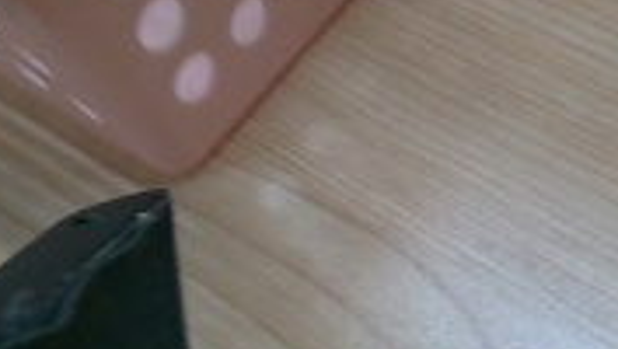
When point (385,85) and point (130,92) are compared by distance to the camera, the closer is point (130,92).
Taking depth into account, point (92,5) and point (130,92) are 20 millimetres apart.
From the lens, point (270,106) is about 164 millimetres away.
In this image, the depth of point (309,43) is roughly 169 millimetres.
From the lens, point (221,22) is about 141 millimetres away.
